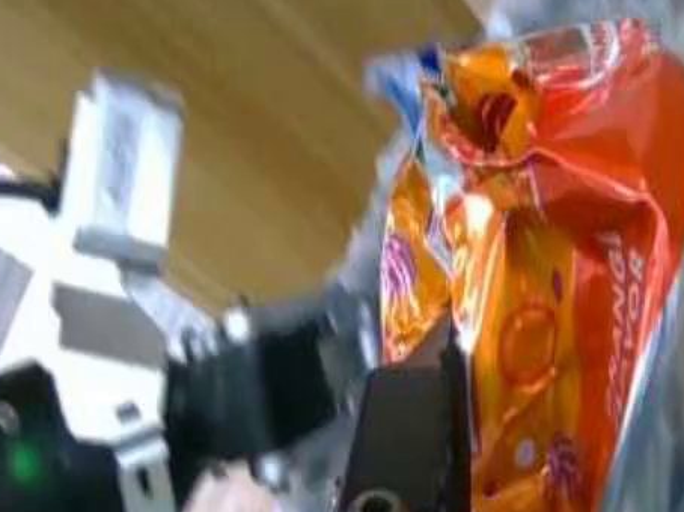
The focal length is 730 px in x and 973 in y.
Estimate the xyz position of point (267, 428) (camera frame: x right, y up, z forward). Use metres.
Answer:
(-0.019, -0.035, 0.203)

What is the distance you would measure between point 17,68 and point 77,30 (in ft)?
0.15

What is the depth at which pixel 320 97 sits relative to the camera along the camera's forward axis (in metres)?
0.67

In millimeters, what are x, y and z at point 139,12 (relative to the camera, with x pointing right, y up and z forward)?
(-141, 130, 591)

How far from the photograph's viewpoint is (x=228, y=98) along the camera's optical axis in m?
0.62

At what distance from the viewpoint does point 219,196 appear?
59.8cm

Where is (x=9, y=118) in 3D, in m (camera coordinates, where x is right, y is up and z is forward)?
(-0.207, 0.063, 0.528)

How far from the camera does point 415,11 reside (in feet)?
2.49

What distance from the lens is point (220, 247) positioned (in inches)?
23.32

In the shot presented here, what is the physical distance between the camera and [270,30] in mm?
654

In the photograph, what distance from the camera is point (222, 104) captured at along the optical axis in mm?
614

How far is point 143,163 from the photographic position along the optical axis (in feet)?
0.68

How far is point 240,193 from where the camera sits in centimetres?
60.9
